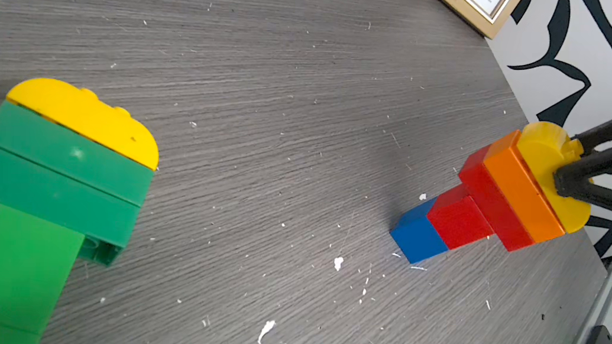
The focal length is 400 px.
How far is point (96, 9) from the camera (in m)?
0.24
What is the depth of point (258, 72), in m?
0.30
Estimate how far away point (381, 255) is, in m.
0.31
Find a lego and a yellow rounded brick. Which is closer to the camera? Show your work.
Lego: pixel (415, 234), depth ≈ 31.2 cm
Yellow rounded brick: pixel (68, 104), depth ≈ 17.3 cm
Depths: 17.3 < 31.2
Closer to the camera: yellow rounded brick
